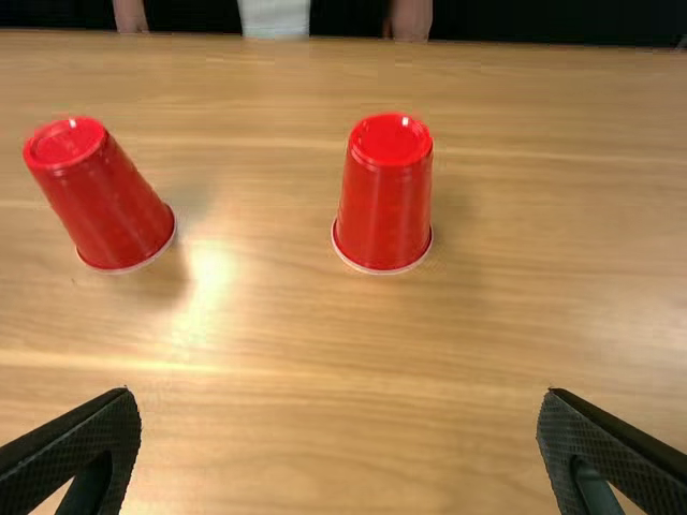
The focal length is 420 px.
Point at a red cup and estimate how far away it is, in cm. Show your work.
Position in the image: (120, 225)
Opposite edges: (62, 221), (133, 164)
Span in pixels = sqrt((133 - 62)^2 + (221 - 164)^2) = 91 px
Real span: about 7.5 cm
Distance from the camera = focal length * real span / span in pixels = 420 * 7.5 / 91 = 34.6 cm
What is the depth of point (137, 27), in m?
0.683
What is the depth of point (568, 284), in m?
0.370
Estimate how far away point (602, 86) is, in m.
0.538
